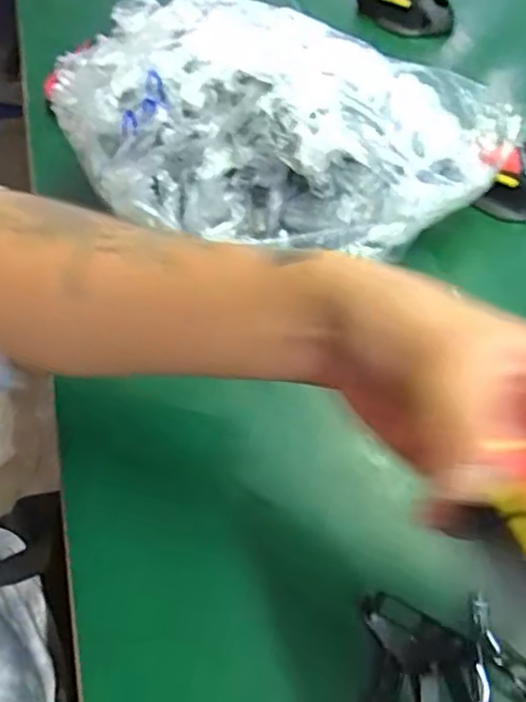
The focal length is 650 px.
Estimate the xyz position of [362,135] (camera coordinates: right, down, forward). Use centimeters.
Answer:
(7.1, -15.2, 48.2)

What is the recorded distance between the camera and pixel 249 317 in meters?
0.312

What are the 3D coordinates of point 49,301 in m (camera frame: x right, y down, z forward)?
(-0.109, -0.024, 0.346)

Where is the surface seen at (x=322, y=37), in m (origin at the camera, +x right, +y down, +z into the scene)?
(0.047, -0.237, 0.526)

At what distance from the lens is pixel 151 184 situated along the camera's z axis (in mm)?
484

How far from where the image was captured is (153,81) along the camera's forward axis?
49.2 centimetres

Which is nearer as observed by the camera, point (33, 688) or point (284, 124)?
point (33, 688)

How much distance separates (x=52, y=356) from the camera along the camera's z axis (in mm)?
365

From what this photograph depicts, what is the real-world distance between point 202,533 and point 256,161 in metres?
0.282

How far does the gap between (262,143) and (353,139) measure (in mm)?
66

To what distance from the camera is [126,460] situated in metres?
0.427

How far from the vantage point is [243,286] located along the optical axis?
31.3 centimetres

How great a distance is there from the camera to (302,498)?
402mm

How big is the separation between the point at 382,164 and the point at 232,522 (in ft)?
0.901

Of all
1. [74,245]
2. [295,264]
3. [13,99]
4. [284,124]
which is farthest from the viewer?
[13,99]

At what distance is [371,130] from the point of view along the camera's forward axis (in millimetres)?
482

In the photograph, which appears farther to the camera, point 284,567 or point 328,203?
point 328,203

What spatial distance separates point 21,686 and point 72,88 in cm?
43.3

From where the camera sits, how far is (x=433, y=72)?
19.73 inches

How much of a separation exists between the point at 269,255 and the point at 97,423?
0.192 meters

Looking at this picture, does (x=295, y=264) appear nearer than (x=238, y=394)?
Yes

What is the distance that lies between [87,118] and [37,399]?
833mm

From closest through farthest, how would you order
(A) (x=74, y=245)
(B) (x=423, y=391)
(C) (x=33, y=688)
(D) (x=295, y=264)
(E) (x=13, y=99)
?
(B) (x=423, y=391)
(D) (x=295, y=264)
(A) (x=74, y=245)
(C) (x=33, y=688)
(E) (x=13, y=99)
